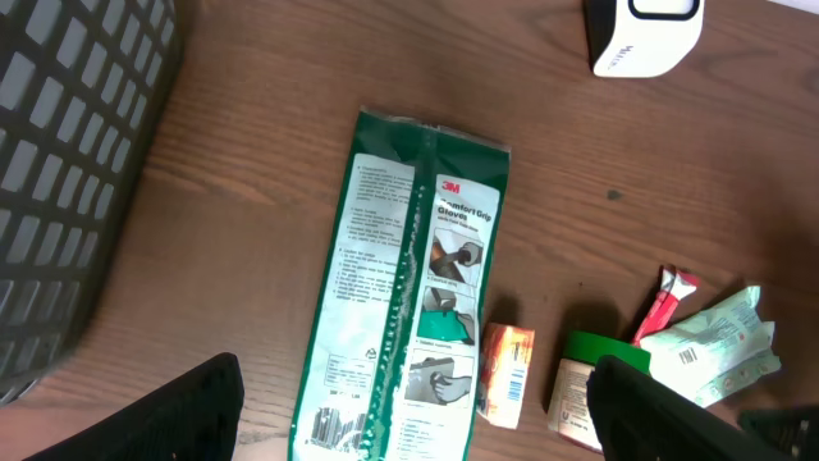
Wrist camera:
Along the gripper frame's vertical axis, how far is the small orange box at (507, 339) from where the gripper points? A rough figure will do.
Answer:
Down: 6 in.
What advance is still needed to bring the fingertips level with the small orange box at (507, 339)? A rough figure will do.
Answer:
~7 in.
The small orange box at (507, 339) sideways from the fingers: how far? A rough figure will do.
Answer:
Right: 3 in.
